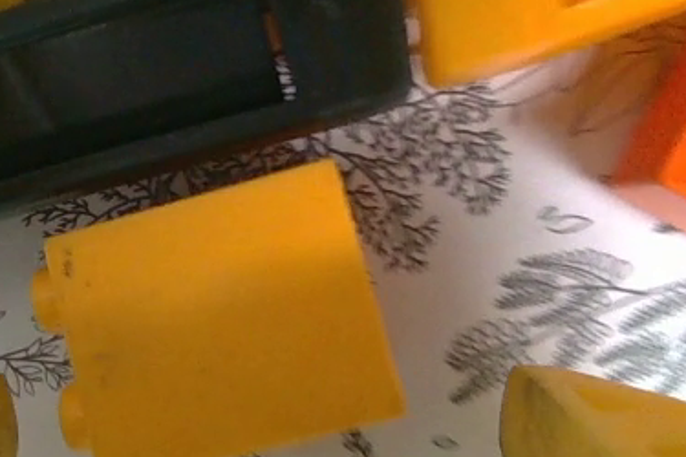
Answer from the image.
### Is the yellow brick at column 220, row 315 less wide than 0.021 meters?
No.

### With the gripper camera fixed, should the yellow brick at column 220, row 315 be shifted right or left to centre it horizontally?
Right.

